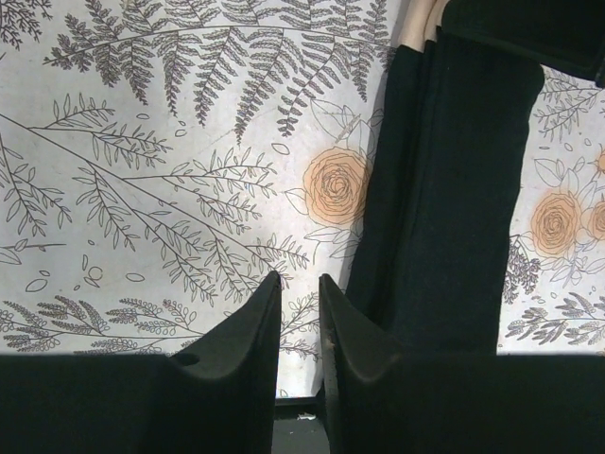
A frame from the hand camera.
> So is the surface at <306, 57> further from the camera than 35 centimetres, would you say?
no
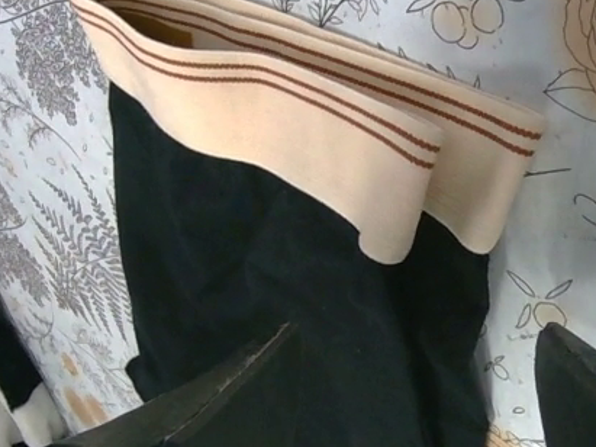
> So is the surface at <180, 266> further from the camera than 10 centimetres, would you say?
yes
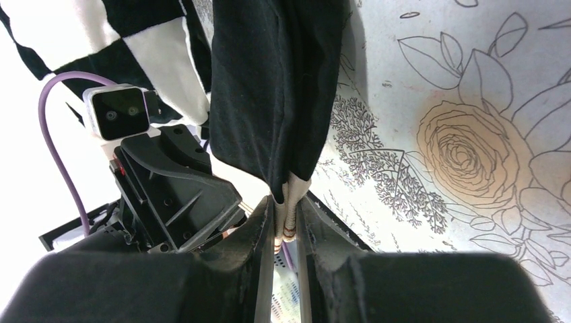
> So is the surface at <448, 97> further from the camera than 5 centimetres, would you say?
yes
